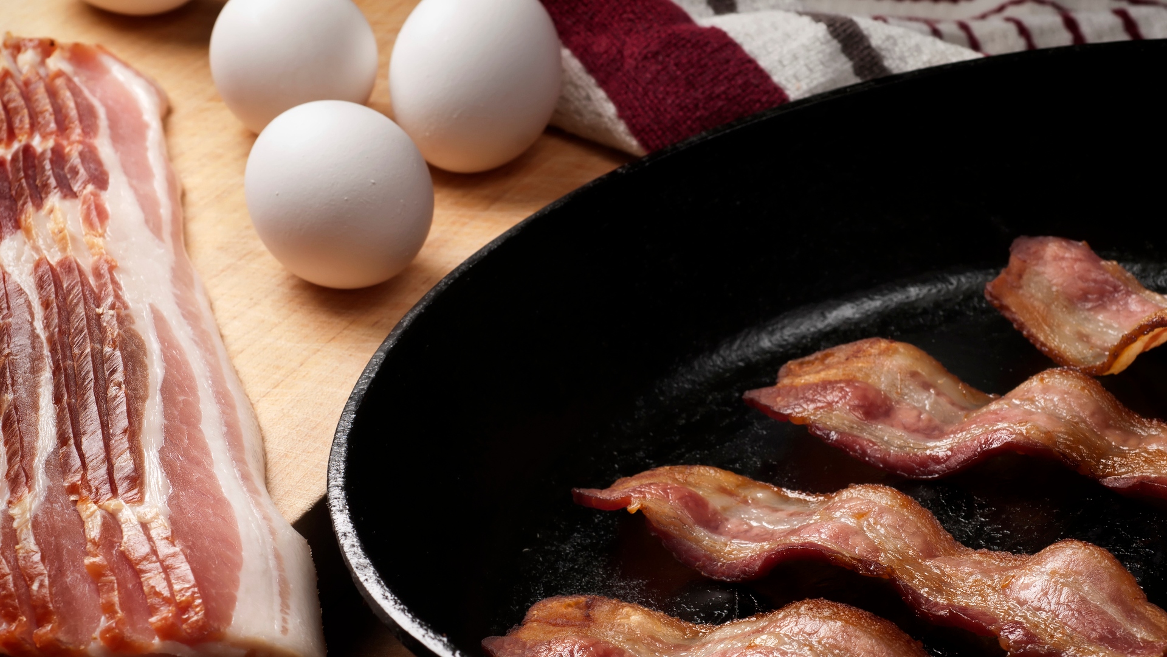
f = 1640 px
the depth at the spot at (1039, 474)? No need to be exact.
35 centimeters

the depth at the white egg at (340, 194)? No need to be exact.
37 centimeters

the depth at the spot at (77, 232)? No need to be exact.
39 centimeters

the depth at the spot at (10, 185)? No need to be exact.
40 centimeters

